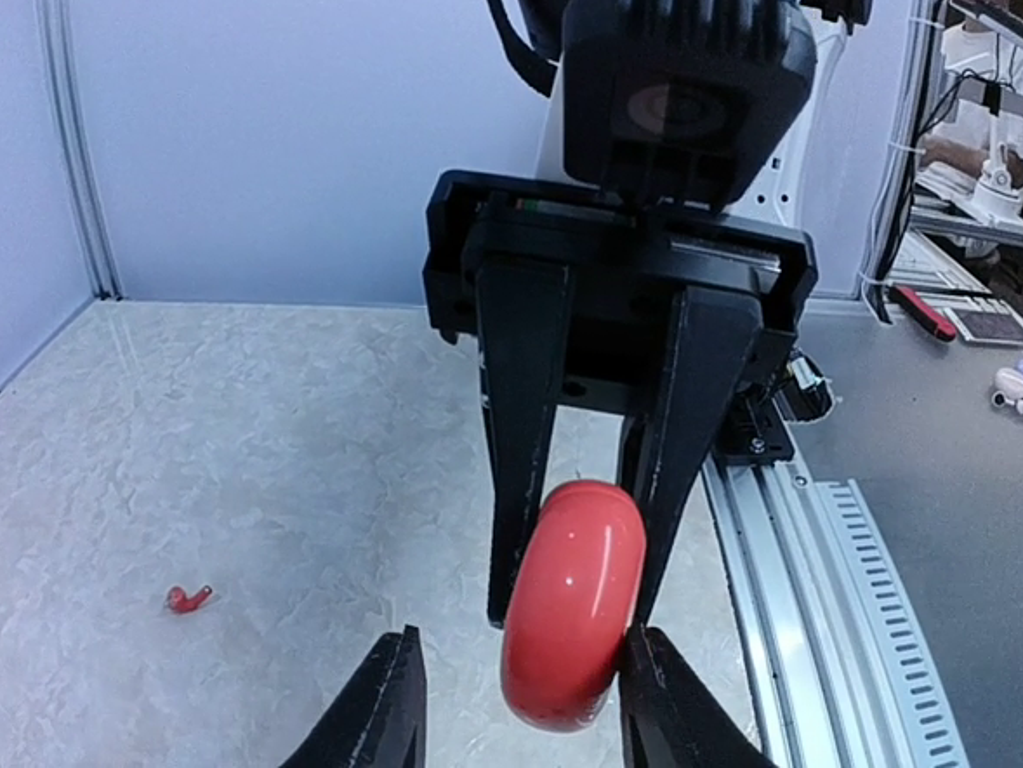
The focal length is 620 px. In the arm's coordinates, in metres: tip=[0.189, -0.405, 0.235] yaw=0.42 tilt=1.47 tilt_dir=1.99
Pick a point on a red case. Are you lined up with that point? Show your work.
Red case: at (570, 629)
Going straight down, the gripper lands at: (520, 656)
Error right in the picture ≈ 0.008 m
Error up in the picture ≈ 0.000 m
Picture right, in the arm's axes = (cos(yaw), sin(yaw)) = (cos(0.42), sin(0.42)) = (0.913, 0.408)
Picture up, in the arm's axes = (-sin(yaw), cos(yaw)) = (-0.408, 0.913)
Move = error right × picture right + error up × picture up = 0.008 × (0.913, 0.408) + 0.000 × (-0.408, 0.913) = (0.007, 0.003) m
Goal = tip + move = (0.189, -0.405) + (0.007, 0.003) = (0.196, -0.402) m
Length of the move = √(0.007² + 0.003²) = 0.008 m
Lined up (within 0.02 m)? 0.008 < 0.02, so yes
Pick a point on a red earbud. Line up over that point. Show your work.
Red earbud: at (188, 600)
Going straight down, the gripper lands at: (520, 656)
Error right in the picture ≈ -0.204 m
Error up in the picture ≈ 0.147 m
Picture right, in the arm's axes = (cos(yaw), sin(yaw)) = (cos(0.42), sin(0.42)) = (0.913, 0.408)
Picture up, in the arm's axes = (-sin(yaw), cos(yaw)) = (-0.408, 0.913)
Move = error right × picture right + error up × picture up = -0.204 × (0.913, 0.408) + 0.147 × (-0.408, 0.913) = (-0.246, 0.051) m
Goal = tip + move = (0.189, -0.405) + (-0.246, 0.051) = (-0.057, -0.354) m
Length of the move = √((-0.246)² + 0.051²) = 0.251 m
Already lined up (within 0.02 m)? 0.251 ≥ 0.02, so no
